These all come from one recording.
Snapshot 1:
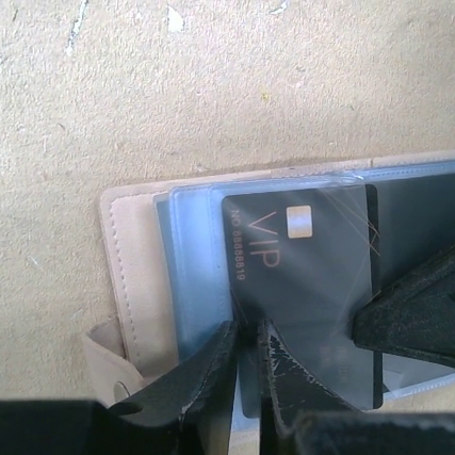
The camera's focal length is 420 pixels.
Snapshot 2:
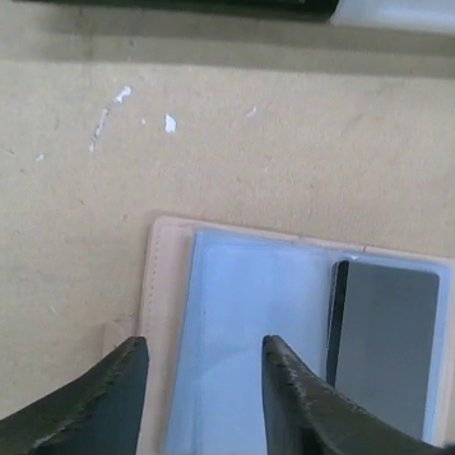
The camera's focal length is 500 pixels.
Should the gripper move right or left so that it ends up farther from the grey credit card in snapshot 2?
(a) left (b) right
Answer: a
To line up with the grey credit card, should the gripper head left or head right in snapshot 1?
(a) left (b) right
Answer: b
